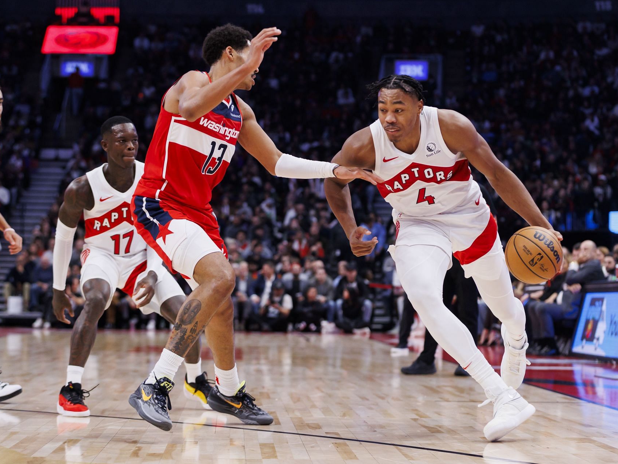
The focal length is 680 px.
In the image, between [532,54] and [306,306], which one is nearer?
[306,306]

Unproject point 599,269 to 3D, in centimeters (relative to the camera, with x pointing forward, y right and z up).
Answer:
(900, 387, -50)

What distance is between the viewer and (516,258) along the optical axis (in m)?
4.18

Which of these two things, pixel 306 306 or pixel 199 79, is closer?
pixel 199 79

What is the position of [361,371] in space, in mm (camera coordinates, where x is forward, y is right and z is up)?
(7126, 554, -1461)

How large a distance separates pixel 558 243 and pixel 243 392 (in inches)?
83.8

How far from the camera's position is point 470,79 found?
2278cm

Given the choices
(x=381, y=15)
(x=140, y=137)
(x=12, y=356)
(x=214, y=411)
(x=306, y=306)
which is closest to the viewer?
(x=214, y=411)

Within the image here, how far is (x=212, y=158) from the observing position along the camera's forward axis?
3936mm

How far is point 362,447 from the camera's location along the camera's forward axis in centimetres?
349

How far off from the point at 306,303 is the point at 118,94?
11.9m

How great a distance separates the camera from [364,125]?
69.3ft

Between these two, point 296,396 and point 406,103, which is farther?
point 296,396

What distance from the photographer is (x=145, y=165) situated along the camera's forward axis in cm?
404

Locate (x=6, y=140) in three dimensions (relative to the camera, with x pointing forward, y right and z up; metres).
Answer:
(20.19, -8.99, 2.71)

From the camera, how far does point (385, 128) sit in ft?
13.0

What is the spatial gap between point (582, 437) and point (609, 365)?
4.70m

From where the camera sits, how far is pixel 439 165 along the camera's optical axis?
4.04 meters

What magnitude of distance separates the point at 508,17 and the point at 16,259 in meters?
18.3

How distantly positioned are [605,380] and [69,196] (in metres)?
5.10

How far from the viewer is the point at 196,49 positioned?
23.6 m

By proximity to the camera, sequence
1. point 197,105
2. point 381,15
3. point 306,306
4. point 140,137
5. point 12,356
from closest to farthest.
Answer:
point 197,105, point 12,356, point 306,306, point 140,137, point 381,15

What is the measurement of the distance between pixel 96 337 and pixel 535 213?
949 cm
